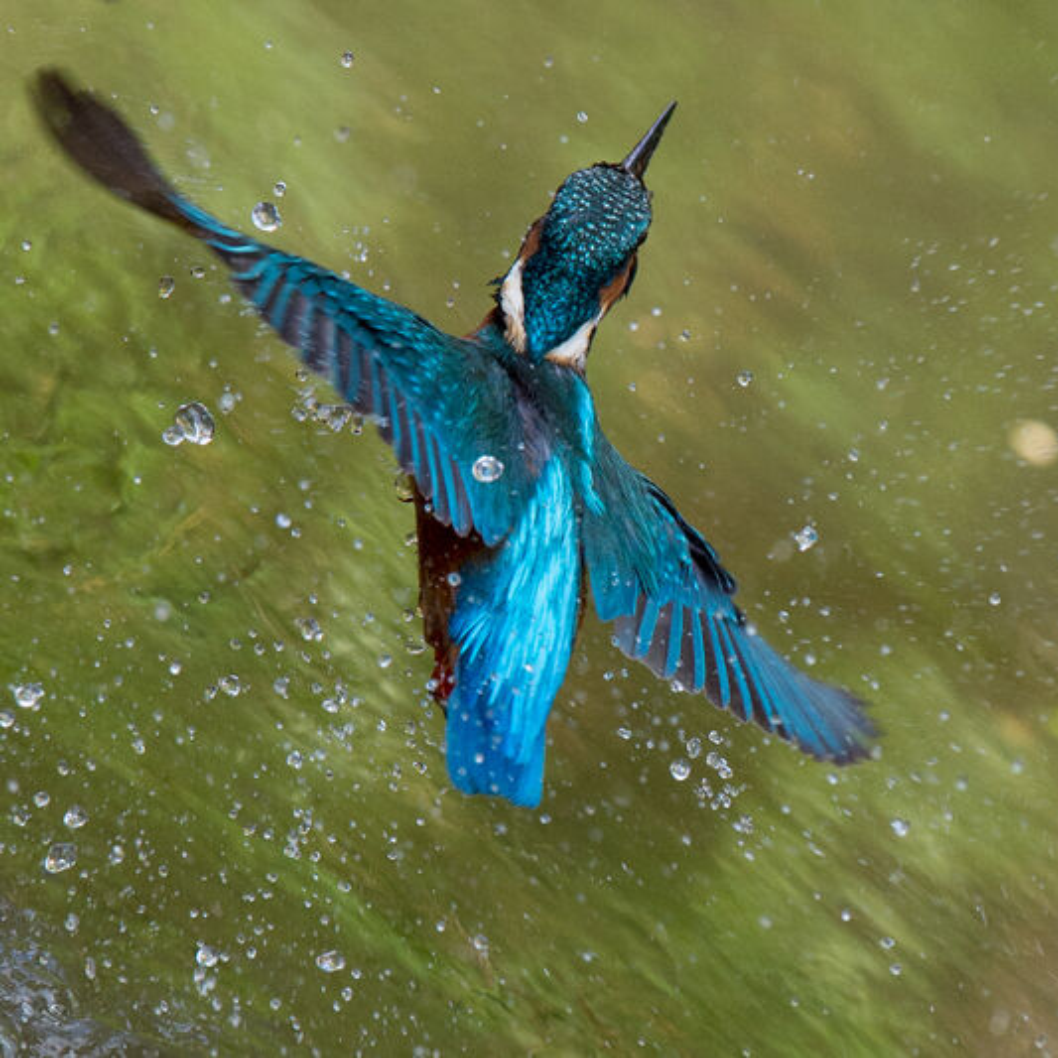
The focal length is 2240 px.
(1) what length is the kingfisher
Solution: approximately 23.0 cm
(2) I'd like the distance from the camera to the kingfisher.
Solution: approximately 48.4 cm
